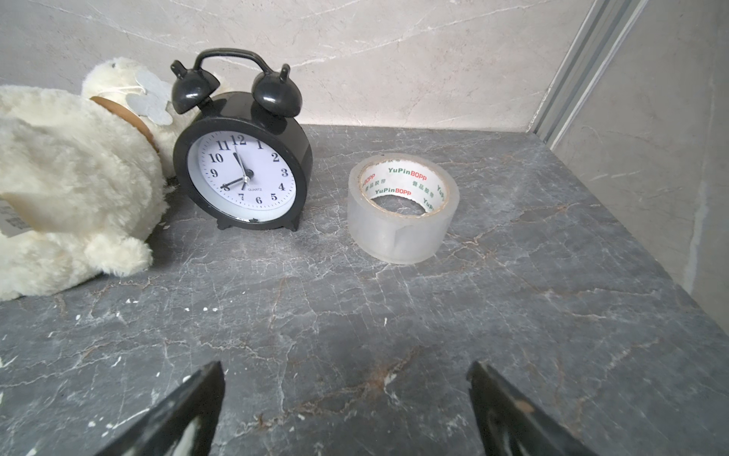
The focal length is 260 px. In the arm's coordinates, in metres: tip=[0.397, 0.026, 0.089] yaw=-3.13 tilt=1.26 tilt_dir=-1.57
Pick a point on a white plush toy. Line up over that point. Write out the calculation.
White plush toy: pixel (84, 171)
Spot straight below the gripper: (347, 423)
Offset right in the image ≈ -0.169 m
Offset up in the image ≈ 0.104 m
Image right, in the arm's axes = (cos(yaw), sin(yaw)) = (cos(-3.13), sin(-3.13)) = (-1.000, -0.012)
Image up, in the arm's axes = (-sin(yaw), cos(yaw)) = (0.012, -1.000)
Move = offset right * image right + offset up * image up = -0.169 * (-1.000, -0.012) + 0.104 * (0.012, -1.000) = (0.170, -0.102) m
New position = tip + move = (0.397, 0.026) + (0.170, -0.102) = (0.567, -0.076) m
Distance to move = sqrt(0.170^2 + (-0.102)^2) = 0.198 m
Already lined up (within 0.02 m)? 0.198 >= 0.02, so no
